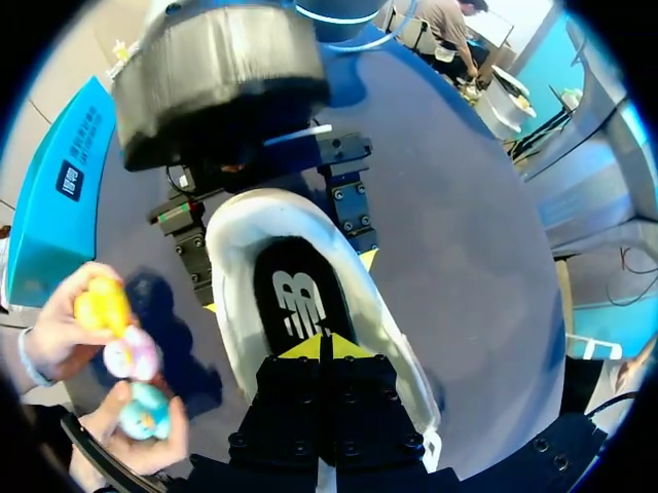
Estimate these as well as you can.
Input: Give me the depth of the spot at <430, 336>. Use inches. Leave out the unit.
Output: 7.1
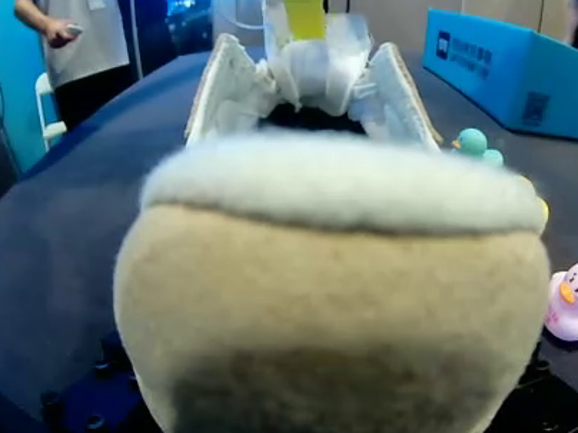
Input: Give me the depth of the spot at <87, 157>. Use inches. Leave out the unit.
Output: 11.6
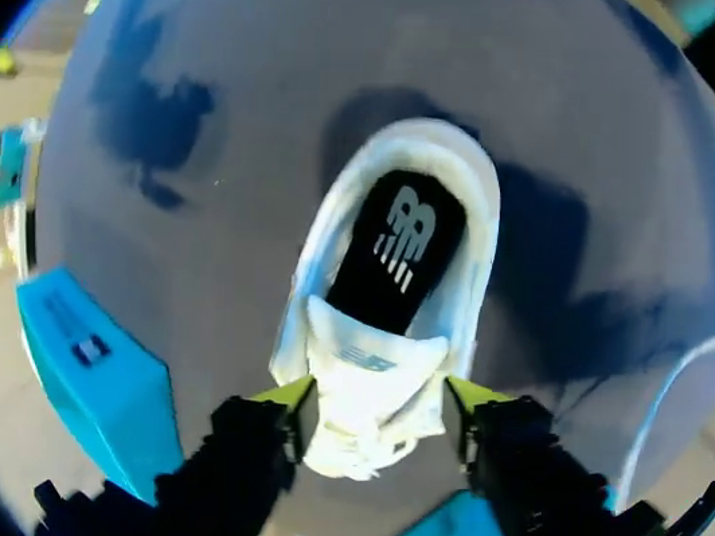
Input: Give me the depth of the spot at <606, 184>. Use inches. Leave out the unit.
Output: 6.3
